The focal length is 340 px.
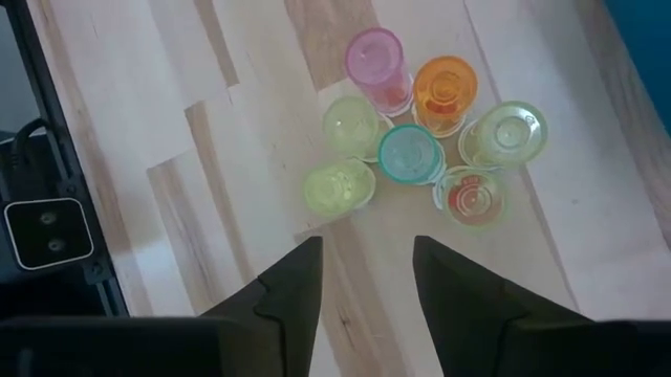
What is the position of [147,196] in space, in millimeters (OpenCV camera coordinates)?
(-129, 4, 229)

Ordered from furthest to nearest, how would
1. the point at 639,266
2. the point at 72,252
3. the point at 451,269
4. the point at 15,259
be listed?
the point at 72,252, the point at 15,259, the point at 639,266, the point at 451,269

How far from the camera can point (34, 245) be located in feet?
0.661

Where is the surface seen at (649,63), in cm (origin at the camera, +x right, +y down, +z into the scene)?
(13.3, -5.5, 14.5)

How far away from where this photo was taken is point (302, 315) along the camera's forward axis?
0.074 m

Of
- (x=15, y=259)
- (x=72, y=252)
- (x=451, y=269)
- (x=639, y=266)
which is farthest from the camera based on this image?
(x=72, y=252)

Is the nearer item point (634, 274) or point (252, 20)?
point (634, 274)

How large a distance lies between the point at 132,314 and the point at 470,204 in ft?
0.767

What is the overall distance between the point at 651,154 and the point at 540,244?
6.3 cm

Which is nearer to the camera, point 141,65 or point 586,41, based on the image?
point 586,41

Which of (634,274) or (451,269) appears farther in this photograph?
(634,274)

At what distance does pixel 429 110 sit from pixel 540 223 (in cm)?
9.5

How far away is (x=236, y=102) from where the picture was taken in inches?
8.24

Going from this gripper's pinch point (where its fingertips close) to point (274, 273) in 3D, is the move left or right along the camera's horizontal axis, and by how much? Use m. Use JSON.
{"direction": "left", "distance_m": 0.025}

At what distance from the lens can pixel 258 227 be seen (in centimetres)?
20.9

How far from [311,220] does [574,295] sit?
0.461 ft

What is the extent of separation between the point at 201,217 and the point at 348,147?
0.429 ft

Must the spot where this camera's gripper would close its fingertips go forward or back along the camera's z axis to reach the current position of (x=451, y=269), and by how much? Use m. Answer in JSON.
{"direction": "back", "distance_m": 0.029}

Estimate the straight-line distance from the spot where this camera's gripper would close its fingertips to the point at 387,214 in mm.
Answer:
82

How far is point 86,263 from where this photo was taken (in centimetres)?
23.5

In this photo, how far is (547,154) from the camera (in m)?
0.167

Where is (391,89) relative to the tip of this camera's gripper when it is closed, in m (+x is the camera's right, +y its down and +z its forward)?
(0.012, -0.061, 0.032)

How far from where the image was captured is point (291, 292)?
2.69 inches

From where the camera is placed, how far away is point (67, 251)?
21.6 cm

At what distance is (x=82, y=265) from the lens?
0.234m

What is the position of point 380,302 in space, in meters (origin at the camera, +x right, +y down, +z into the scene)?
(0.024, 0.063, 0.193)

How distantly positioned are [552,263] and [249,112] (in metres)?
0.185
